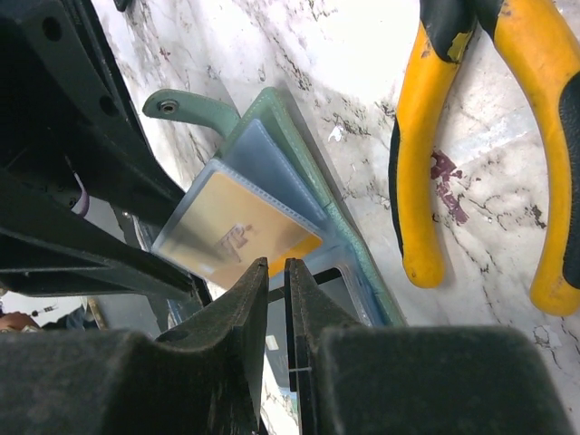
> The spot at (125, 43) farther than the spot at (493, 150) by?
The extra depth of the spot at (125, 43) over the spot at (493, 150) is 0.167 m.
> What's the depth of the spot at (24, 198) in this frame?
The range from the camera to the spot at (24, 198) is 0.119 m.
> Can you measure the spot at (546, 410) to the spot at (248, 288)?
From the spot at (546, 410) to the spot at (248, 288) it is 0.087 m.
> From the camera's point of view, is the spot at (260, 285) more than 0.26 m away? Answer yes or no.
no
> Which is closer to where the photo was taken from, the spot at (546, 410) or the spot at (515, 270)?
Of the spot at (515, 270) and the spot at (546, 410), the one nearer the lens is the spot at (546, 410).
